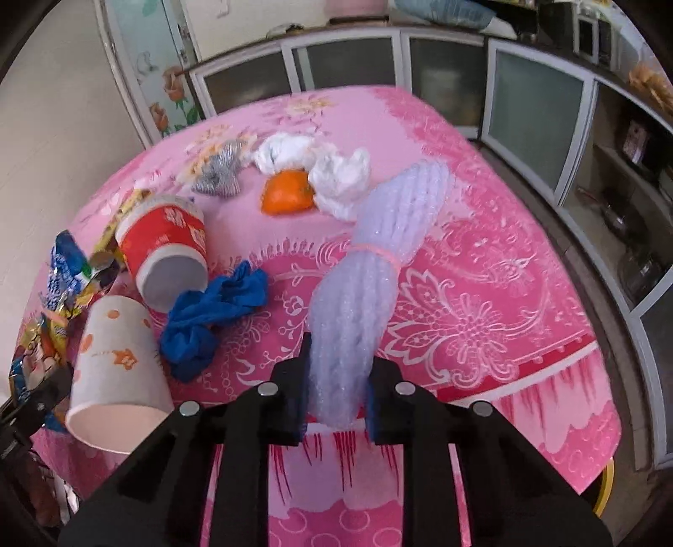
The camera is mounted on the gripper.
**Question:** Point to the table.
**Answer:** (483,294)

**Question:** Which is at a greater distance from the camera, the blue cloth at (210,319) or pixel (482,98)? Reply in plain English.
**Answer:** Of the blue cloth at (210,319) and pixel (482,98), the more distant from the viewpoint is pixel (482,98).

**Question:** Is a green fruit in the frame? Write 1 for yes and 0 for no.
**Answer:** 0

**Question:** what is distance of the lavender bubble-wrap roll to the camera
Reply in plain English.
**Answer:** The range from the camera to the lavender bubble-wrap roll is 110 millimetres.

